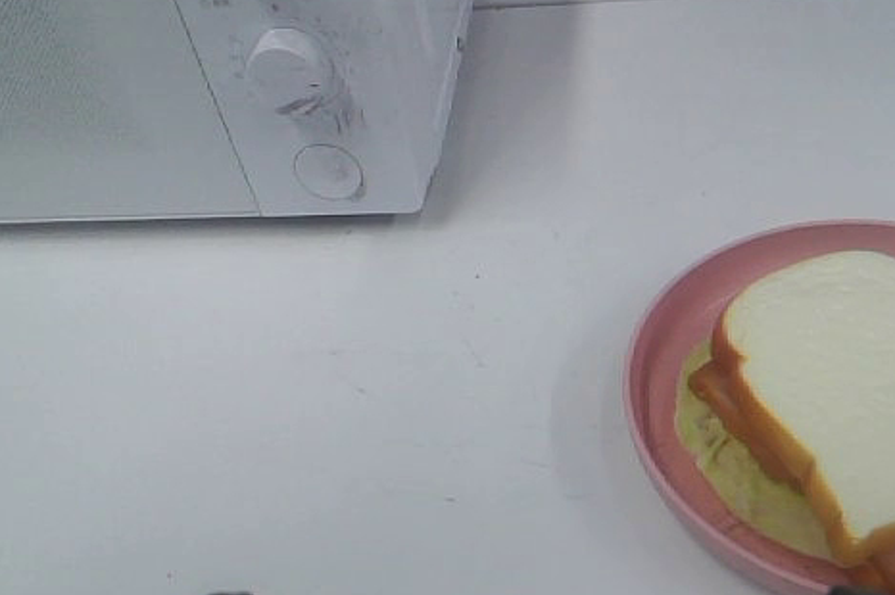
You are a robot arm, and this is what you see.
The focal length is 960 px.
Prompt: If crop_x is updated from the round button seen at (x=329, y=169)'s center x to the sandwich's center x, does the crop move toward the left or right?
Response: right

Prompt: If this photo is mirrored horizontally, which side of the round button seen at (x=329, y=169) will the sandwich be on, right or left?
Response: left

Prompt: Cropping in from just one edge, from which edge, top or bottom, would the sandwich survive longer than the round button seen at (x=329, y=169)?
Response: top

